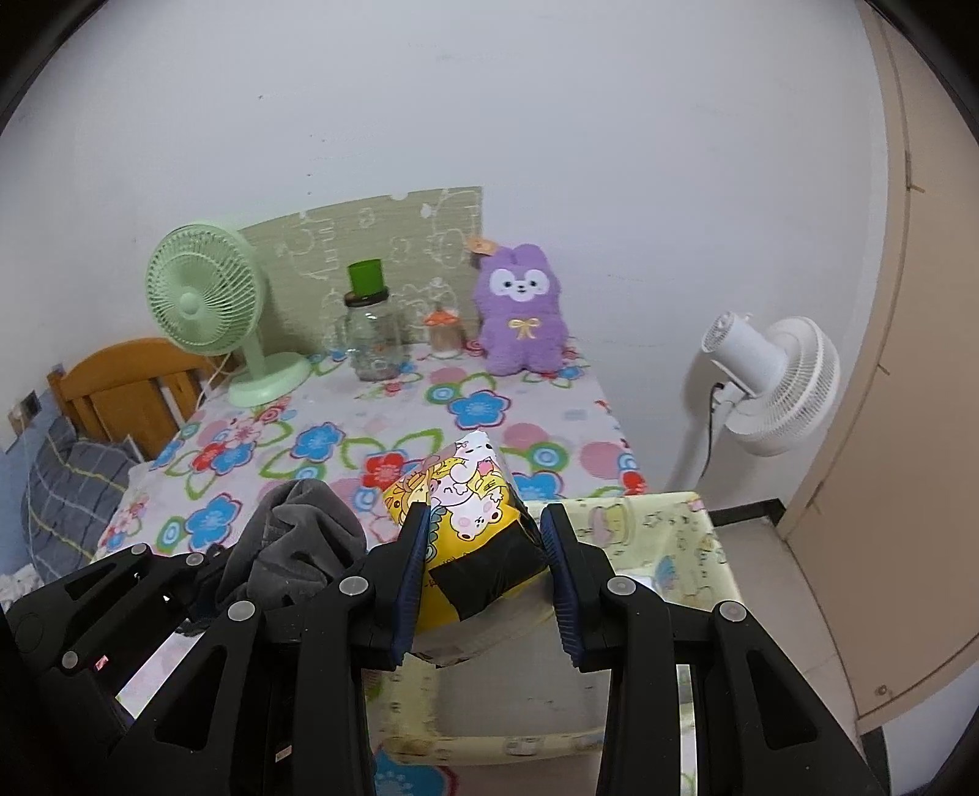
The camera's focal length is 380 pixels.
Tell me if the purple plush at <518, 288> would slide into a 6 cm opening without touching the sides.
no
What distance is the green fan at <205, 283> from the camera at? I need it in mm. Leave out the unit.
383
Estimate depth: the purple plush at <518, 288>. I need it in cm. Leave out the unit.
54.8
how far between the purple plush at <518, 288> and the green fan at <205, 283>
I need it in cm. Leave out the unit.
46.1
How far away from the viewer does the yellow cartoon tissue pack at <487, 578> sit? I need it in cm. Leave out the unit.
9.2
